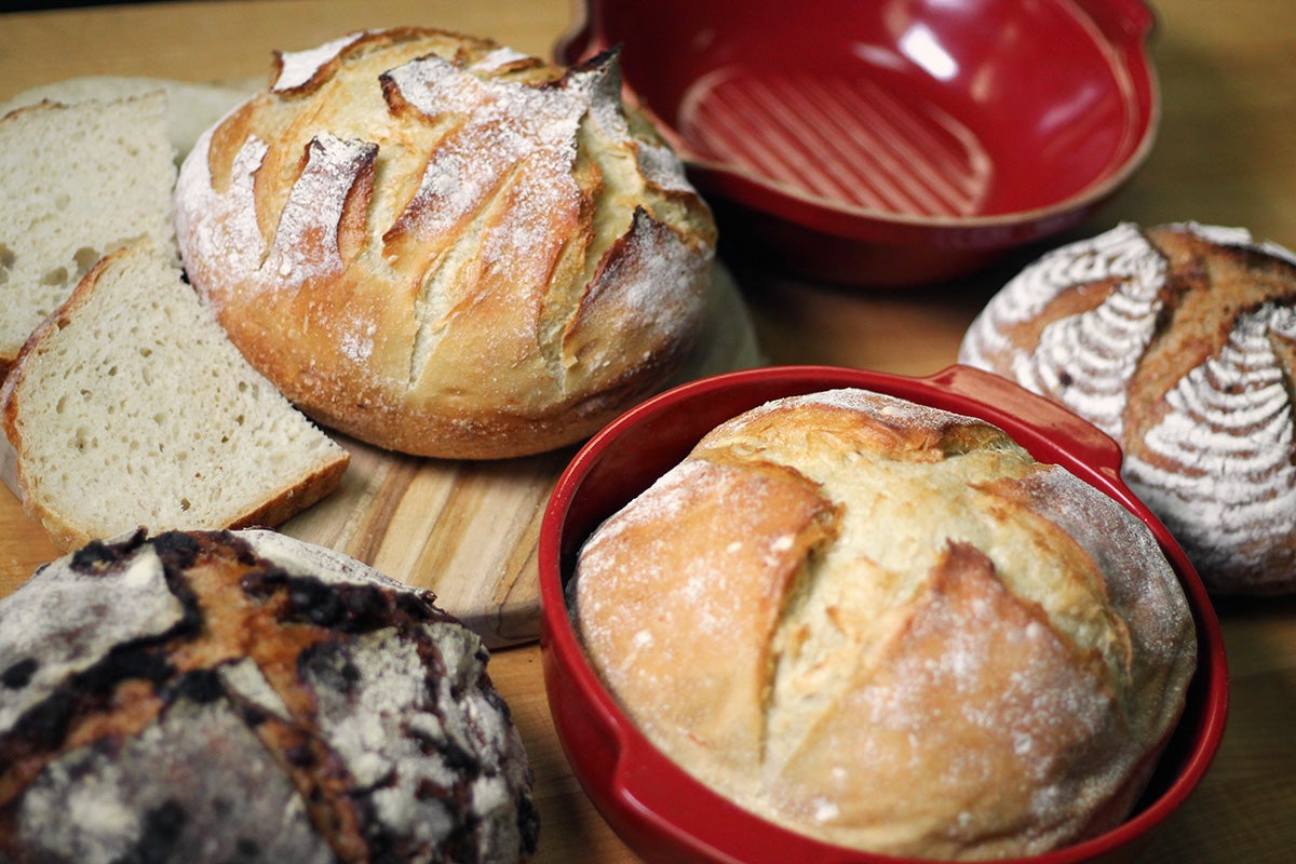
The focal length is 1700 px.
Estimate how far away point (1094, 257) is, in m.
0.778
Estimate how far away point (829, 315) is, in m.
0.852
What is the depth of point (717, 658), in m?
0.559
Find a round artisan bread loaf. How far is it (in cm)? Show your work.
Location: (447, 242)
Edges: (179, 184), (704, 297)
Apparent size = √((704 - 179)² + (297 - 184)²) = 537 px
Actual size ≈ 22.0 cm
Distance from the camera = focal length · actual size / apparent size = 1700 · 22.0 / 537 = 69.6 cm
